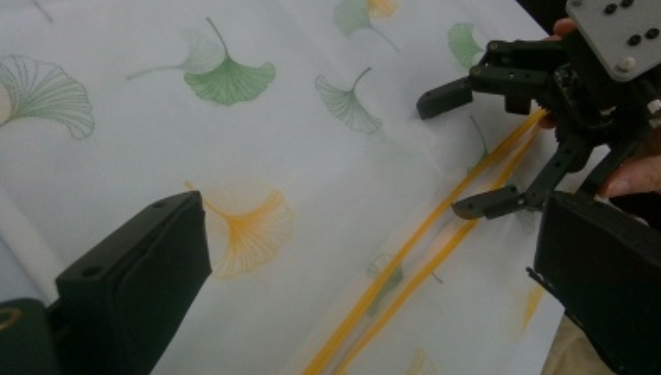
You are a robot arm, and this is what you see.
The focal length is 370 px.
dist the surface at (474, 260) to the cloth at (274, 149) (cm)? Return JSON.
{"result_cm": 15.2}
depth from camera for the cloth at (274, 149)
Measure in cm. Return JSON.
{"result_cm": 21.6}
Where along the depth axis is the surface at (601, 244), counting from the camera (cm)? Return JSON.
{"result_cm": 7.3}
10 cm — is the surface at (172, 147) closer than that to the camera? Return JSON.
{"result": false}
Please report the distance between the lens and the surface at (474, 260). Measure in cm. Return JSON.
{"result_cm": 24.6}
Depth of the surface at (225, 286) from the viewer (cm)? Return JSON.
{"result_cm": 17.8}
